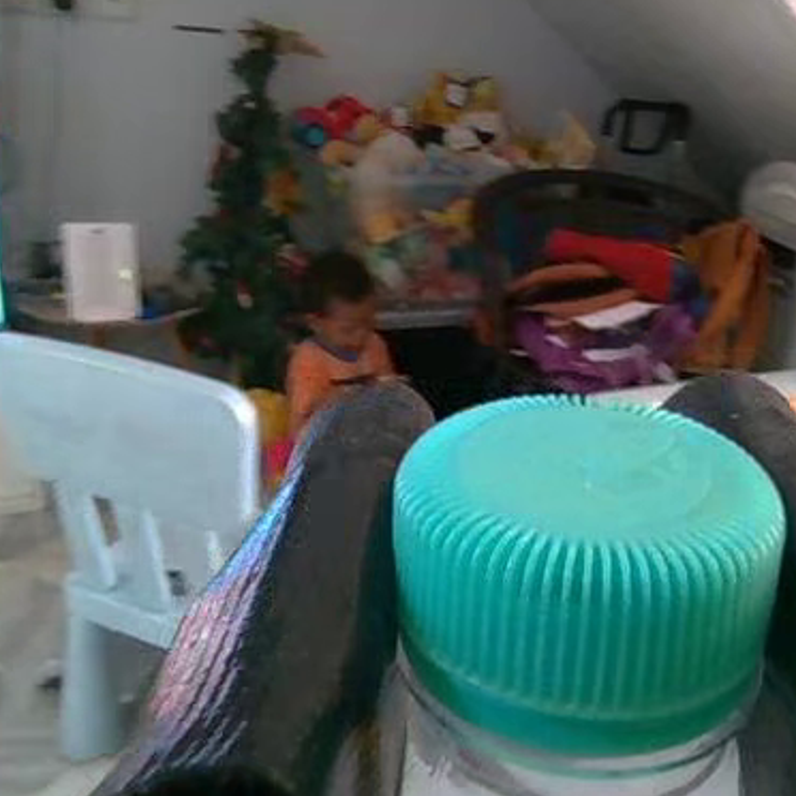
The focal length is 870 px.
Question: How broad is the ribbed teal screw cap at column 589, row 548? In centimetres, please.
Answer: 2.9 centimetres

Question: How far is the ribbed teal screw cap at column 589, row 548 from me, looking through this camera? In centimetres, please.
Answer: 6.2 centimetres

